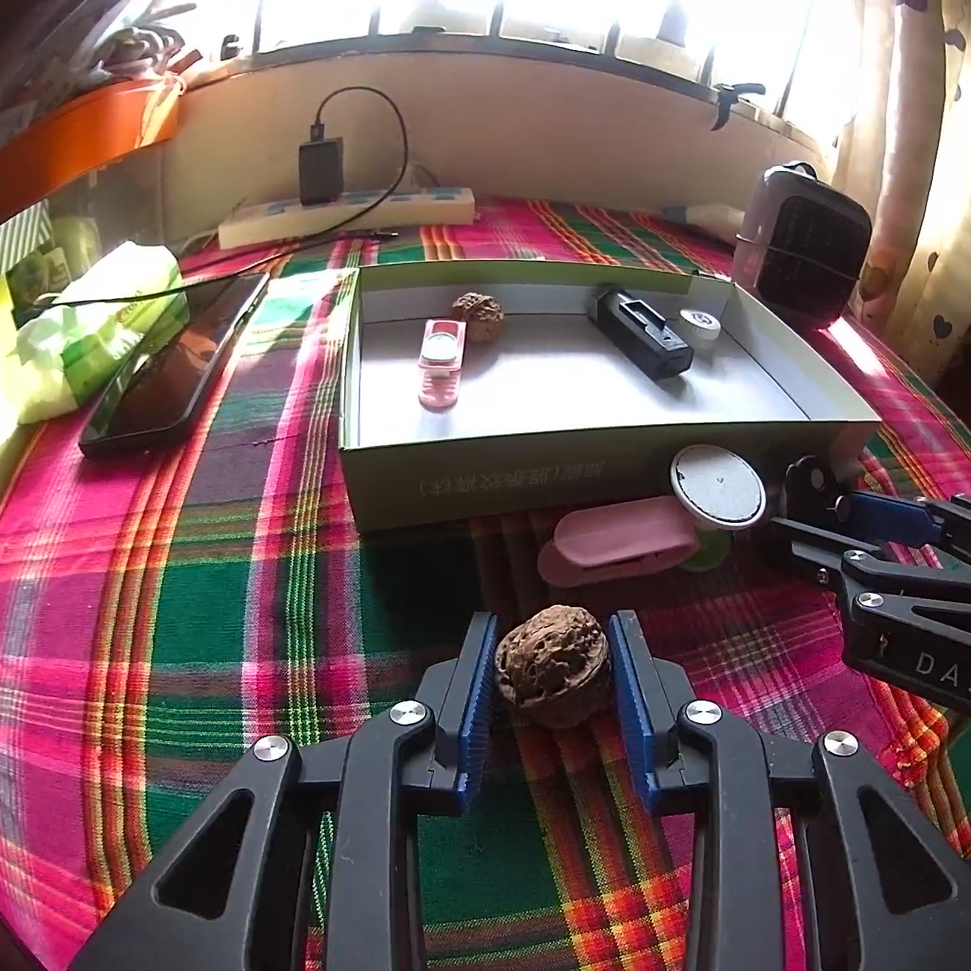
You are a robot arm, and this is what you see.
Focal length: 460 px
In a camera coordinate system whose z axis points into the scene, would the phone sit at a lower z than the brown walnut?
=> no
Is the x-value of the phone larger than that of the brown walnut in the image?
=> no
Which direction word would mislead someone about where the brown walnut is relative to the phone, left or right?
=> left
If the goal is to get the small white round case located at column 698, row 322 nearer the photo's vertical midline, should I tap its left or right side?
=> right
